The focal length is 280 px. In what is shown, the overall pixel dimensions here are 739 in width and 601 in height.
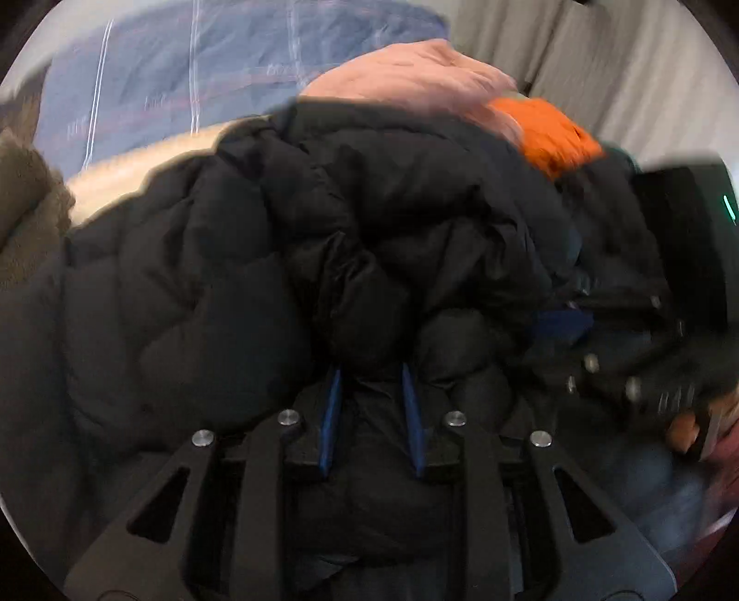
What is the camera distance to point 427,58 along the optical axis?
21.0cm

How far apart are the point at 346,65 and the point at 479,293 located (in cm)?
24.8

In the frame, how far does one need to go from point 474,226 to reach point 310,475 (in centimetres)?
10.8

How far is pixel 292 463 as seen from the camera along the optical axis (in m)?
0.063

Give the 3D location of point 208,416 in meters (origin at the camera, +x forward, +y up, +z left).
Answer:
(0.072, -0.038, 0.050)

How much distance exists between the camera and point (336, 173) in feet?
0.370

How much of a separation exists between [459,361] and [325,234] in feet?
0.230

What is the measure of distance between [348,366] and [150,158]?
523 mm

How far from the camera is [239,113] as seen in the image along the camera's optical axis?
0.553m

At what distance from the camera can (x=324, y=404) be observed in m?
0.086

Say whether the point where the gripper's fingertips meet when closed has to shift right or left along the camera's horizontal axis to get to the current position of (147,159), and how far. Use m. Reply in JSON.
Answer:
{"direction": "left", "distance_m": 0.393}

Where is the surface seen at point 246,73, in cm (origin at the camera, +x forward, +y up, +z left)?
(55.8, 61.3, 34.1)

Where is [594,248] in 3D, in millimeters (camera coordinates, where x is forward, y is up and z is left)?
(189, 39, -196)

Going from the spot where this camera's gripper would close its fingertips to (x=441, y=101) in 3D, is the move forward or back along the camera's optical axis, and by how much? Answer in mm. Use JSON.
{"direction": "forward", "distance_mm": 82}

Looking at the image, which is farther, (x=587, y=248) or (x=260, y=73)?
(x=260, y=73)

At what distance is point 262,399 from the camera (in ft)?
0.274

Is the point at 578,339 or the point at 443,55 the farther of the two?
the point at 443,55

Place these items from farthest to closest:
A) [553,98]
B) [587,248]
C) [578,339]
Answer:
[553,98]
[587,248]
[578,339]

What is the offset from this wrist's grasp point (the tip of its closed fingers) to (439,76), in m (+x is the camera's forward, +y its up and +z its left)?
(0.064, 0.228, -0.063)

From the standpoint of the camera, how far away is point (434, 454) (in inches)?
2.65

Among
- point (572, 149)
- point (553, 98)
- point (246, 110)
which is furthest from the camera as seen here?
point (553, 98)

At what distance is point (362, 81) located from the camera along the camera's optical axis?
18.7cm

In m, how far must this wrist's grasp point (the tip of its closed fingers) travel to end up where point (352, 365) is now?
0.025

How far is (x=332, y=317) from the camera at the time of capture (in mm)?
104

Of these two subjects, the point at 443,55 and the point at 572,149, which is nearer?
the point at 443,55

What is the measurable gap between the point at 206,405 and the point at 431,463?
6.8 cm

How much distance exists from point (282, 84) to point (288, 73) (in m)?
0.049
